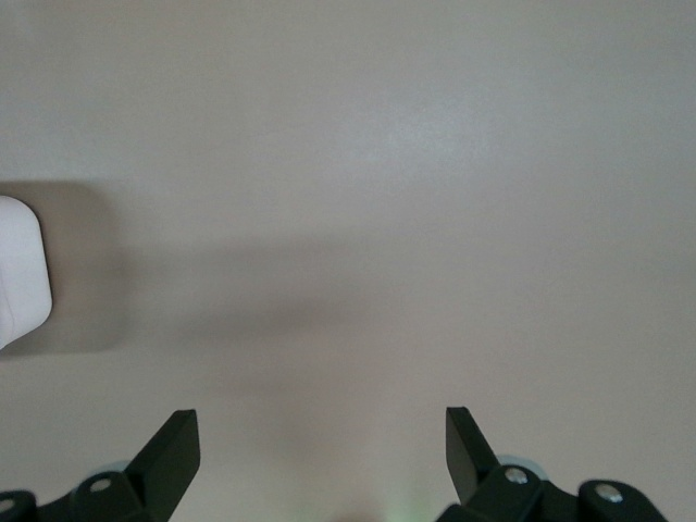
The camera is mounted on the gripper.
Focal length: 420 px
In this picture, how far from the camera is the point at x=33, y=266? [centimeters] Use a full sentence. The range from the camera to the point at x=33, y=266 is 56.3 centimeters.
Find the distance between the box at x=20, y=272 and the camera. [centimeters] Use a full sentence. The estimated depth of the box at x=20, y=272 from the camera is 53.8 centimeters.
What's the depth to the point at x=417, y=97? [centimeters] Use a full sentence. Looking through the camera, the point at x=417, y=97 is about 55.9 centimeters away.
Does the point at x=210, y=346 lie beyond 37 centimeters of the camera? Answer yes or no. yes
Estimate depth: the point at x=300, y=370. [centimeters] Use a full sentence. As far as I can tell, the point at x=300, y=370 is 63.9 centimeters from the camera.
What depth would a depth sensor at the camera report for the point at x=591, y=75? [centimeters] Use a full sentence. The point at x=591, y=75 appears at a camera distance of 55.0 centimeters.
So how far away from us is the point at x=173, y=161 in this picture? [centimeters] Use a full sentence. Measured from the camera, the point at x=173, y=161 is 58.0 centimeters away.
